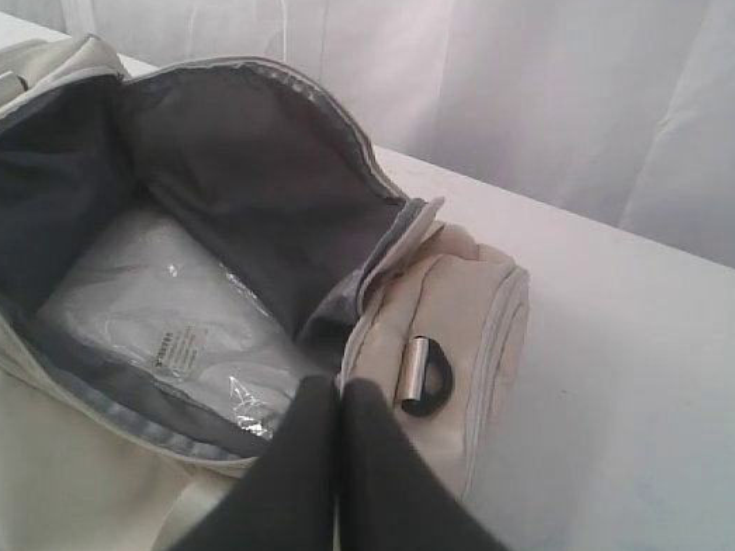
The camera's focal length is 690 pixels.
How far is pixel (603, 340) from where the picture was taken (mm)?
Answer:
638 mm
I'd like to know the distance between pixel (596, 262) and pixel (711, 294). Give it in mm.
Answer:
110 mm
From the camera's point of view, which is nearer: pixel (471, 294) or pixel (711, 294)?
Answer:
pixel (471, 294)
What's the camera's distance to pixel (336, 122) (mm)?
Answer:
542 mm
Estimate how far from the lens pixel (173, 340) is. Give it in mm.
Answer:
481 mm
Can you tell how far pixel (596, 262) is from the camera (mm)?
Answer:
713 mm
depth of pixel (610, 144)
Give it in mm.
Answer:
772 mm
